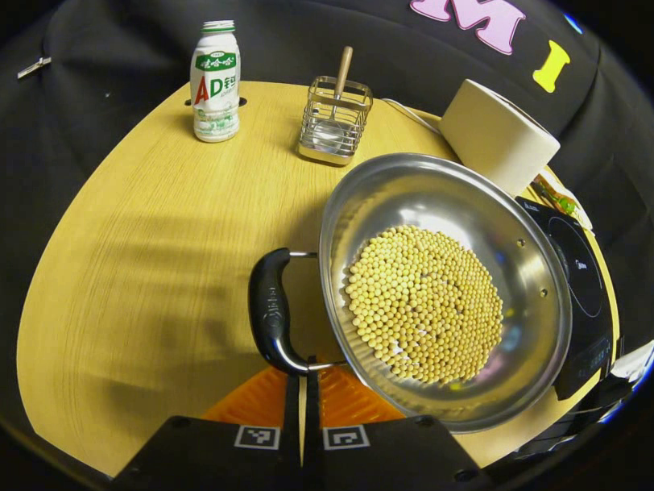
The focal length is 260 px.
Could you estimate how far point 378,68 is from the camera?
0.513 meters

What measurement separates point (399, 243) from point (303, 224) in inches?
3.95

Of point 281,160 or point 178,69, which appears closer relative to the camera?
point 281,160

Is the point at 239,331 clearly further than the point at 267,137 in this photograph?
No

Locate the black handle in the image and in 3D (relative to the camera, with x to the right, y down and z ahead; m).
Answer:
[270,318], at (-0.026, 0.039, 0.117)

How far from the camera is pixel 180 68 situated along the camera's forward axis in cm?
39.0

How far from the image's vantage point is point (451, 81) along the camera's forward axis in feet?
1.744

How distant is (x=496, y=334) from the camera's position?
0.222 metres

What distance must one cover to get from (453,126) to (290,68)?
16.20 inches

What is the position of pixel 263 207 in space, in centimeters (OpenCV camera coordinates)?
(-6.4, -4.4, 25.9)

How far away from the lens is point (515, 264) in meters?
0.260

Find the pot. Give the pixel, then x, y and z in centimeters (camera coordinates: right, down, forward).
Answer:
(444, 289), at (12.1, 5.1, 24.3)

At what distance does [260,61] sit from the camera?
0.454 meters

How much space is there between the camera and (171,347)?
159 mm

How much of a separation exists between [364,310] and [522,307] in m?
0.205

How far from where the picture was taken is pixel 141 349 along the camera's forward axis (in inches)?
5.86

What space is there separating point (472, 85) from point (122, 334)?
2.102 ft

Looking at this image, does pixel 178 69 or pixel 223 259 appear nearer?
pixel 223 259

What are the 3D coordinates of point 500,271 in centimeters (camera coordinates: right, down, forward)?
(21.5, 3.6, 26.7)

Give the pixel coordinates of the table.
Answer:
(150, 254)
